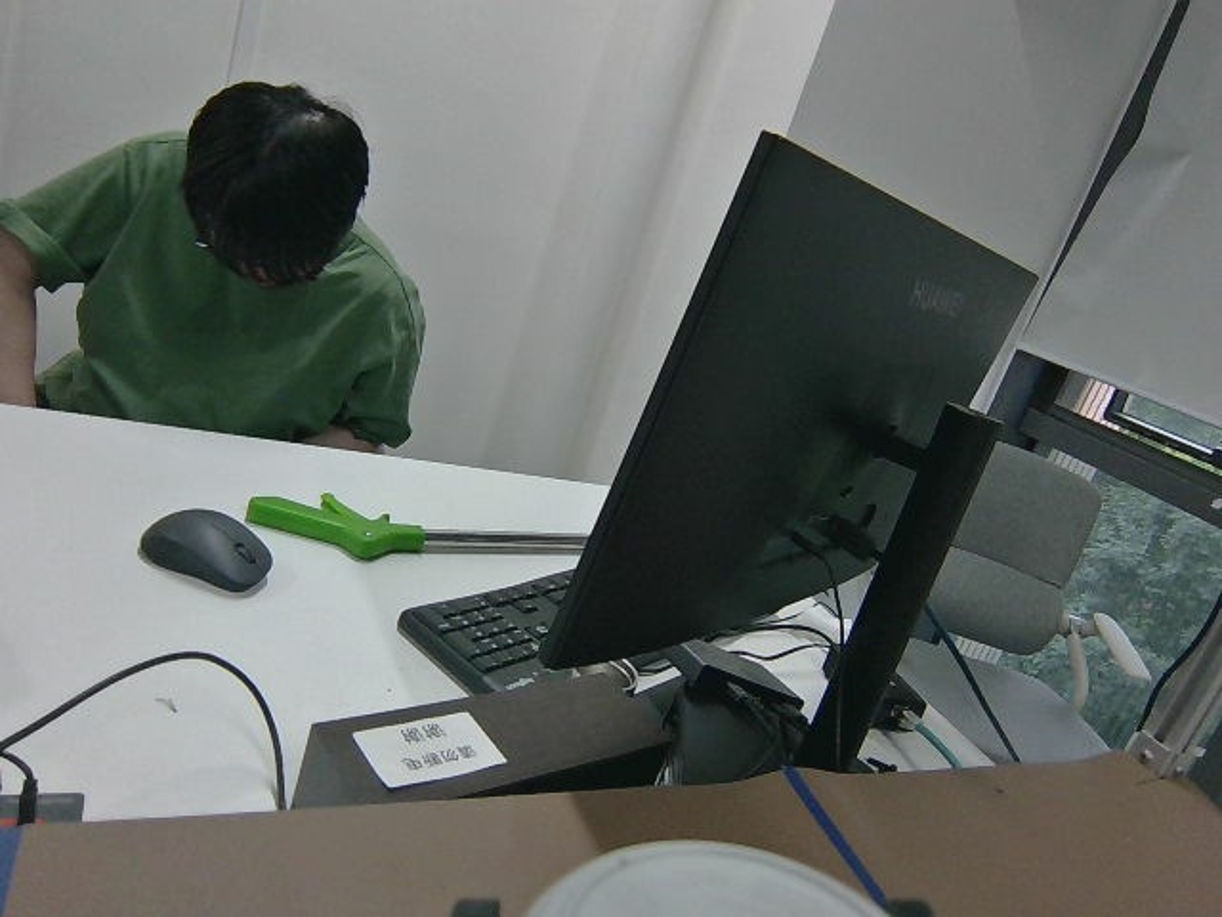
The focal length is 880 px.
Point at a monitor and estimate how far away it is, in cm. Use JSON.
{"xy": [802, 440], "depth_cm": 57.9}
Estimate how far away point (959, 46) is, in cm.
184.9
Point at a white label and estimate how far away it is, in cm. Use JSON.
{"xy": [430, 751], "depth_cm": 51.8}
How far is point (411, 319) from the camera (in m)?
1.300
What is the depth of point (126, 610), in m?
0.657
